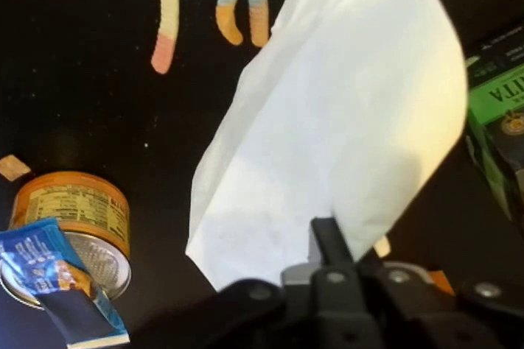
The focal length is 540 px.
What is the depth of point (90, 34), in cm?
31.8
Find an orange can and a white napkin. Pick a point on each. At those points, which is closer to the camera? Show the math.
Orange can: at (72, 196), depth ≈ 36.7 cm
White napkin: at (341, 126), depth ≈ 16.2 cm
Compare the depths: 16.2 < 36.7
Closer: white napkin
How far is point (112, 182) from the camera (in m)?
0.401
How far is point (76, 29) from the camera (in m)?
0.314
